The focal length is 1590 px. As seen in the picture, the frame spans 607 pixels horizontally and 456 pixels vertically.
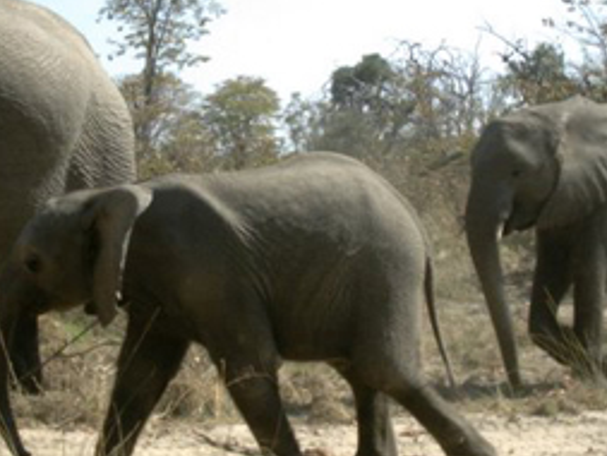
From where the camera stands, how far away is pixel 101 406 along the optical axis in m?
10.3

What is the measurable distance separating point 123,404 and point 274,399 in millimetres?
825

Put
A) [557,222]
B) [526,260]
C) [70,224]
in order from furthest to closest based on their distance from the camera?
[526,260] → [557,222] → [70,224]

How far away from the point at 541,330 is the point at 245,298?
545 cm

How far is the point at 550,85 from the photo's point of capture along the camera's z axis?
69.3 ft

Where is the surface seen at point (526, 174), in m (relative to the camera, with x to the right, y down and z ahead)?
(1.71, -0.41, 12.28)

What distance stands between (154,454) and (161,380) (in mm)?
1405

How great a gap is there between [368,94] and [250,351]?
32548 millimetres

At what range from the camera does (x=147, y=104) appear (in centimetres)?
2397

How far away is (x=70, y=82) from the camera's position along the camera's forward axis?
35.4ft

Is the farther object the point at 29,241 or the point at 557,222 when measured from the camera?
the point at 557,222

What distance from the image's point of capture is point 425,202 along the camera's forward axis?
2286 centimetres

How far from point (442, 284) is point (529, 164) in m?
5.71

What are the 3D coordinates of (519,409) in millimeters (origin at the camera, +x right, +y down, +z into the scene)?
(1459, 1226, 10828)

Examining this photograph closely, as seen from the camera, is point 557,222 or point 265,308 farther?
point 557,222

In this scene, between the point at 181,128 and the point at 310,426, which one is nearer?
the point at 310,426

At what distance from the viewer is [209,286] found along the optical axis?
753 cm

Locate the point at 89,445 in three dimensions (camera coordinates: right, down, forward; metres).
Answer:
(-1.27, 1.30, 9.44)

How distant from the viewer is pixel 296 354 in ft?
26.3

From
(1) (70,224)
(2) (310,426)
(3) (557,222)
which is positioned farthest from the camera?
(3) (557,222)

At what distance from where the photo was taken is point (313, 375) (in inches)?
459

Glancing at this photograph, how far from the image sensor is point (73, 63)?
431 inches

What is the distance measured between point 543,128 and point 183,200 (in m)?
5.45
